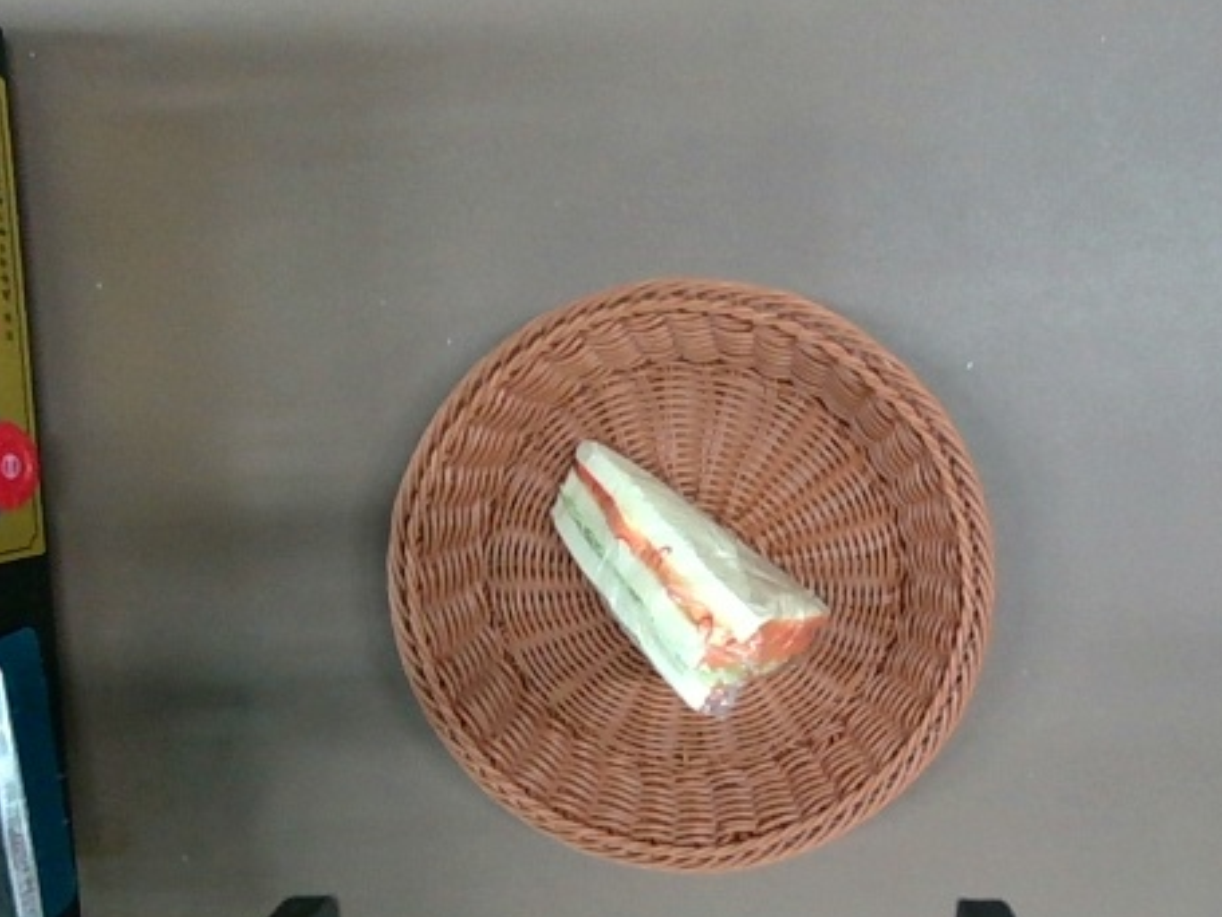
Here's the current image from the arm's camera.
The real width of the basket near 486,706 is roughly 294 millimeters.
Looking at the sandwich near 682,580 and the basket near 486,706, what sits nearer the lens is the sandwich.
